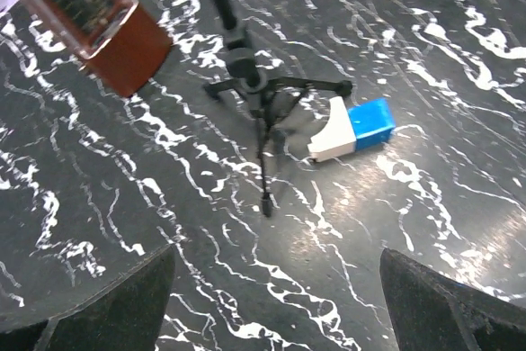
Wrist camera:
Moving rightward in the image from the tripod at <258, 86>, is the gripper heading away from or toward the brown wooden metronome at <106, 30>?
away from
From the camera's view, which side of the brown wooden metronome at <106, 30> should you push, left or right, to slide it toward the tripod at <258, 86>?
left
